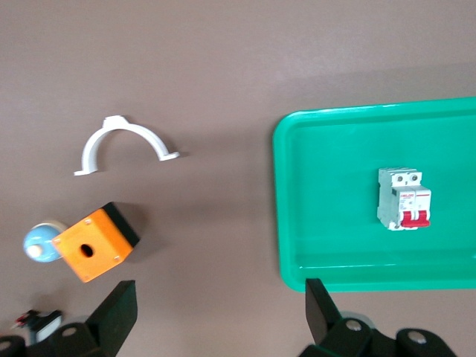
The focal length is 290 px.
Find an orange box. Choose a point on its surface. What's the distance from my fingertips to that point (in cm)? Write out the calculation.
Where the fingertips would meet: at (220, 284), depth ≈ 16.4 cm
Orange box: at (98, 243), depth ≈ 38.7 cm
Ahead = object depth − fingertip depth = 38.7 − 16.4 = 22.3 cm
Right of the fingertips ≈ -18.0 cm
Down from the fingertips ≈ 2.7 cm
Straight-line distance = √(ahead² + right² + down²) = √(22.3² + (-18.0)² + 2.7²) = 28.8 cm
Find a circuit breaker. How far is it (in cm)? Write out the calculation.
Pixel: (404, 200)
Edge pixels: (404, 168), (404, 229)
Apparent span = 229 − 168 = 61 px
Real span ≈ 7.6 cm
Depth = focal length × real span ÷ apparent span = 290 × 7.6 ÷ 61 = 36.1 cm
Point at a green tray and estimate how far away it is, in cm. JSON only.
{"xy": [331, 152], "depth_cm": 39.3}
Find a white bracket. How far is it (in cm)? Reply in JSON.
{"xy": [113, 123], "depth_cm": 39.4}
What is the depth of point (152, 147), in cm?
41.2
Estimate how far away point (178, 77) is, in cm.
38.4
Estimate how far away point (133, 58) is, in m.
0.38
